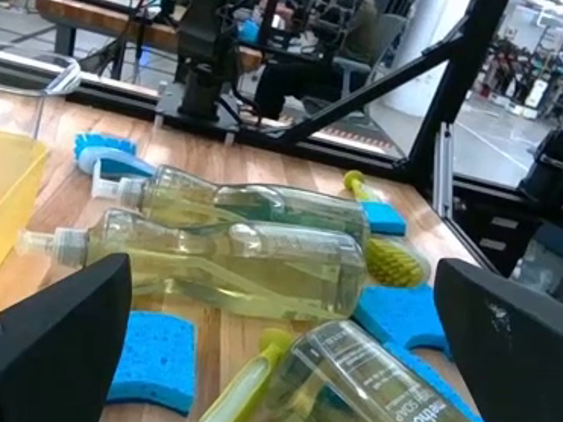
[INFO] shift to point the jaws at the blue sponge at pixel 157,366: left: 7 centimeters, down: 15 centimeters
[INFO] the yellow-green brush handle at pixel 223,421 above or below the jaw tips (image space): below
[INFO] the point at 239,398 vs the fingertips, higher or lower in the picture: lower
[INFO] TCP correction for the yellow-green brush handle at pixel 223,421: left: 3 centimeters, down: 17 centimeters
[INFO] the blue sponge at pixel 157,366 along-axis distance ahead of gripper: 15 centimeters
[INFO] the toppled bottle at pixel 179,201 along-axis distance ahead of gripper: 29 centimeters
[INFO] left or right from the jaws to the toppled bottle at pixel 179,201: left
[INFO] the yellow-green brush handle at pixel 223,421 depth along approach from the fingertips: 13 centimeters
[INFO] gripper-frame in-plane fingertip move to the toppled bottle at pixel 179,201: left: 7 centimeters, down: 9 centimeters
